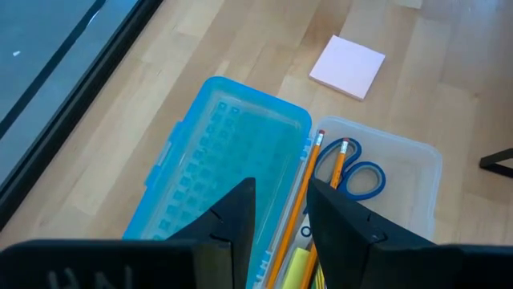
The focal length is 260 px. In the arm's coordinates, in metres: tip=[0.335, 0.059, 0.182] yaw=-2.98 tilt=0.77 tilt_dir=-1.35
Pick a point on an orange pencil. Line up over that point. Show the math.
Orange pencil: pixel (294, 213)
Spot straight below the gripper: (280, 234)
Gap right in the image ~ 0.017 m
Gap up in the image ~ 0.021 m
Image right, in the arm's axes = (cos(yaw), sin(yaw)) = (cos(-2.98), sin(-2.98)) = (-0.987, -0.161)
Image up, in the arm's axes = (-sin(yaw), cos(yaw)) = (0.161, -0.987)
Move = gap right * image right + gap up * image up = 0.017 * (-0.987, -0.161) + 0.021 * (0.161, -0.987) = (-0.013, -0.023) m
Target = tip + move = (0.335, 0.059) + (-0.013, -0.023) = (0.322, 0.036) m
Distance to move = sqrt((-0.013)**2 + (-0.023)**2) = 0.026 m
Lined up before moving (within 0.02 m)? 0.026 >= 0.02, so no
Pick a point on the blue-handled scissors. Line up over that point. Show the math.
Blue-handled scissors: pixel (351, 169)
Spot straight below the gripper: (280, 234)
Gap right in the image ~ 0.083 m
Gap up in the image ~ 0.068 m
Image right, in the arm's axes = (cos(yaw), sin(yaw)) = (cos(-2.98), sin(-2.98)) = (-0.987, -0.161)
Image up, in the arm's axes = (-sin(yaw), cos(yaw)) = (0.161, -0.987)
Move = gap right * image right + gap up * image up = 0.083 * (-0.987, -0.161) + 0.068 * (0.161, -0.987) = (-0.071, -0.080) m
Target = tip + move = (0.335, 0.059) + (-0.071, -0.080) = (0.264, -0.021) m
Distance to move = sqrt((-0.071)**2 + (-0.080)**2) = 0.107 m
Lined up before moving (within 0.02 m)? 0.107 >= 0.02, so no
